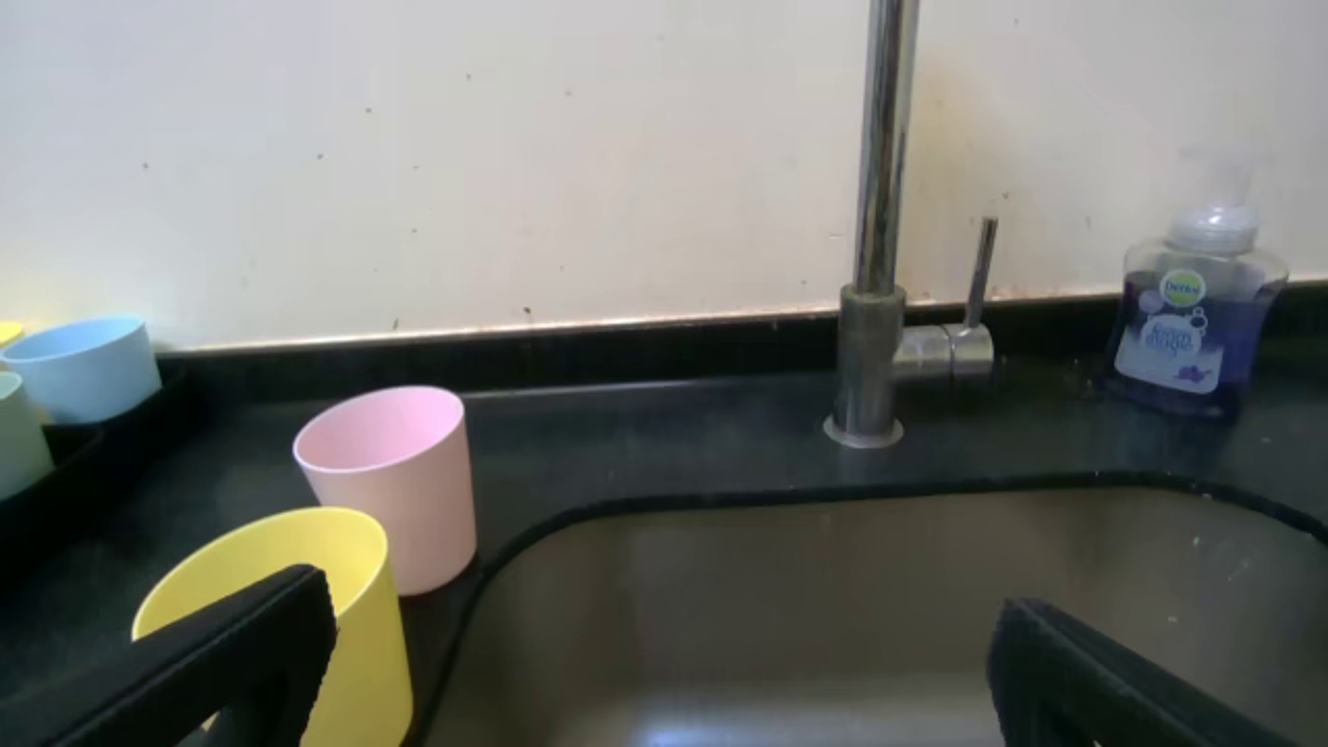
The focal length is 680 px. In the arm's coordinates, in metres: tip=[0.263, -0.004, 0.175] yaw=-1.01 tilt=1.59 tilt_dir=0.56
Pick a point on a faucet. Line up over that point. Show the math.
Faucet: pixel (889, 206)
Going straight down, the gripper lands: below the image
Gap right in the image ~ 0.116 m
Gap up in the image ~ 0.297 m
Image right, in the arm's axes = (cos(yaw), sin(yaw)) = (cos(-1.01), sin(-1.01)) = (0.532, -0.847)
Image up, in the arm's axes = (-sin(yaw), cos(yaw)) = (0.847, 0.532)
Move = gap right * image right + gap up * image up = 0.116 * (0.532, -0.847) + 0.297 * (0.847, 0.532) = (0.313, 0.060) m
Target = tip + move = (0.263, -0.004) + (0.313, 0.060) = (0.576, 0.056) m
Distance to move = sqrt(0.313**2 + 0.060**2) = 0.319 m
Lined up before the move (within 0.02 m)? 0.319 >= 0.02, so no
